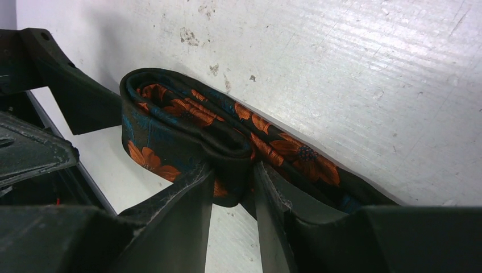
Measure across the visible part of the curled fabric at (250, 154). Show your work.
Physical size ≈ 5.7 cm
Endpoints: (225, 206), (268, 121)
Apparent size = √((268 - 225)² + (206 - 121)²) = 95 px
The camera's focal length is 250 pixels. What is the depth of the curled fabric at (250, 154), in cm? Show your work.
Distance from the camera = focal length · physical size / apparent size = 250 · 5.7 / 95 = 15.0 cm
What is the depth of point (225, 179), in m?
0.138
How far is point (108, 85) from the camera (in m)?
0.266
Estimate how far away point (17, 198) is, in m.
0.346
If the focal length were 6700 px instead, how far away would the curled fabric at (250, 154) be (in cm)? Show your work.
Distance from the camera = focal length · physical size / apparent size = 6700 · 5.7 / 95 = 402.0 cm
